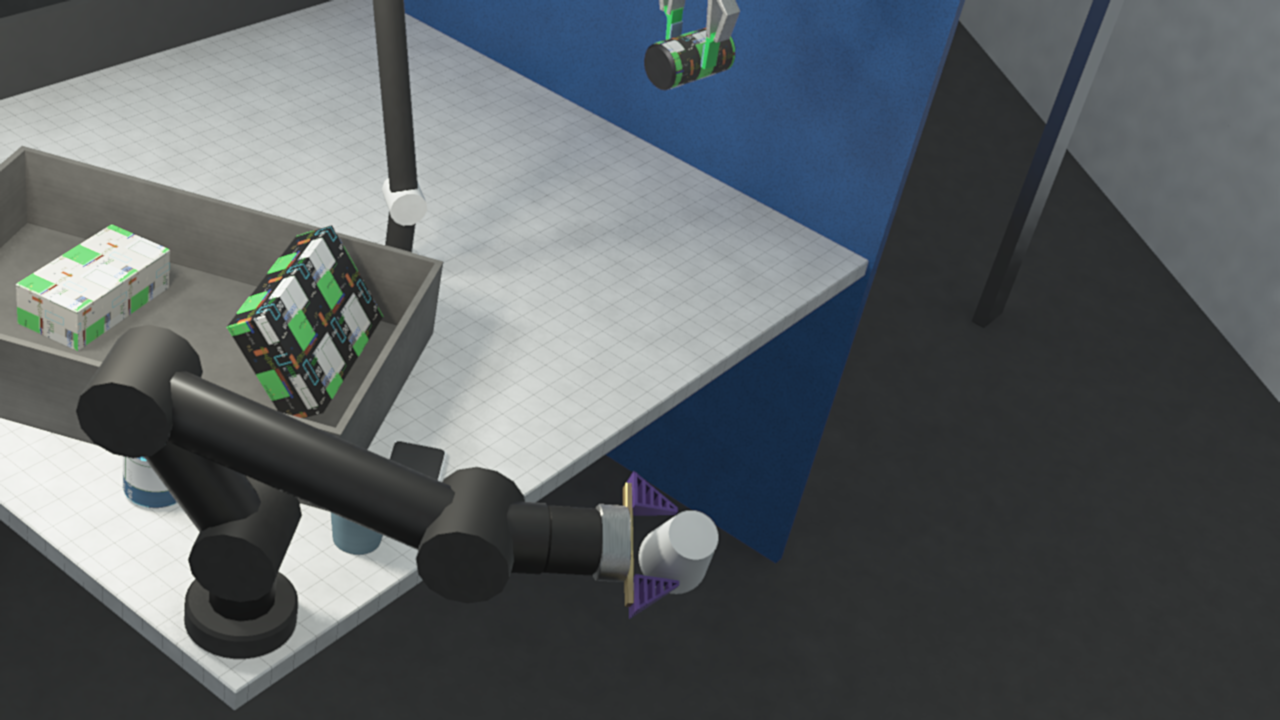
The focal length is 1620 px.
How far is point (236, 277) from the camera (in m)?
2.242
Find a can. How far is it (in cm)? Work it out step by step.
Location: (684, 60)
Edges: (645, 71), (733, 42)
Size in pixels = √((733 - 645)² + (71 - 42)²) = 93 px
Actual size ≈ 13.4 cm
Distance = focal length · actual size / size in pixels = 1620 · 13.4 / 93 = 233.4 cm
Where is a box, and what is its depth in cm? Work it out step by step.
Location: (306, 323)
Edges: (260, 283), (356, 357)
Size in pixels = √((356 - 260)² + (357 - 283)²) = 121 px
Actual size ≈ 15.9 cm
Distance = focal length · actual size / size in pixels = 1620 · 15.9 / 121 = 212.9 cm
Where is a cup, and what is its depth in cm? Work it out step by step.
Location: (680, 550)
Edges: (661, 577), (703, 514)
Size in pixels = √((703 - 661)² + (577 - 514)²) = 76 px
Actual size ≈ 7.8 cm
Distance = focal length · actual size / size in pixels = 1620 · 7.8 / 76 = 166.3 cm
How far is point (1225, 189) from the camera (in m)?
4.014
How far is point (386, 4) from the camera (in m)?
2.053
